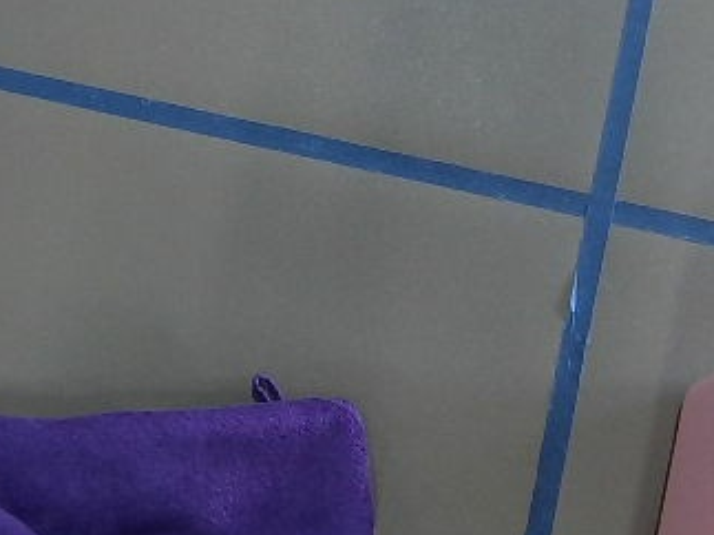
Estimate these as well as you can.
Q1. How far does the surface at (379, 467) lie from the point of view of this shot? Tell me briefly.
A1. Estimated at 40.2 cm.

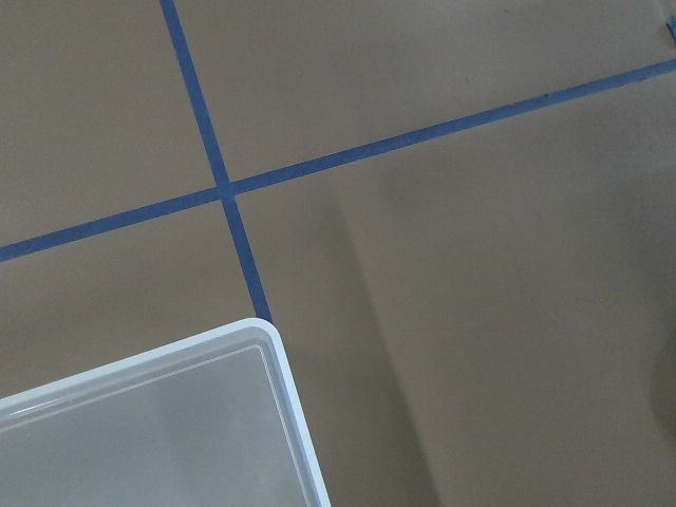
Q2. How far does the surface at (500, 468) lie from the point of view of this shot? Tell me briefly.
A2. Estimated at 35.0 cm.

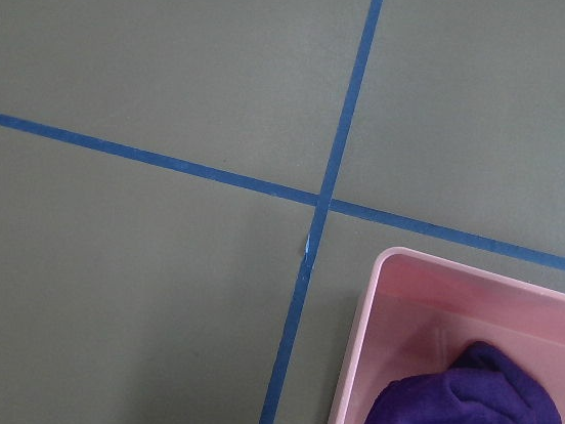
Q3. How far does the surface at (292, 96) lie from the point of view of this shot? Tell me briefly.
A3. Estimated at 41.1 cm.

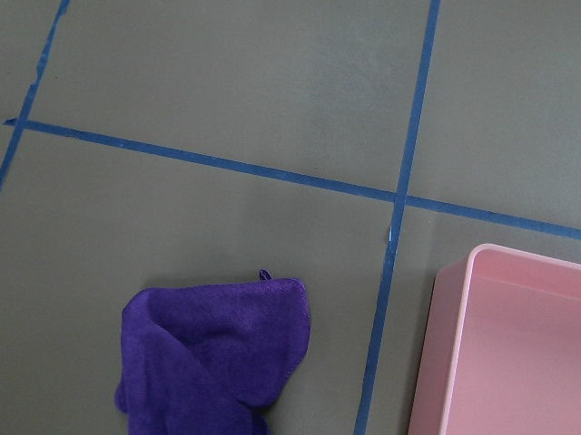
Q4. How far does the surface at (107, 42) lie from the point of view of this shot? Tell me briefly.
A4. Estimated at 45.8 cm.

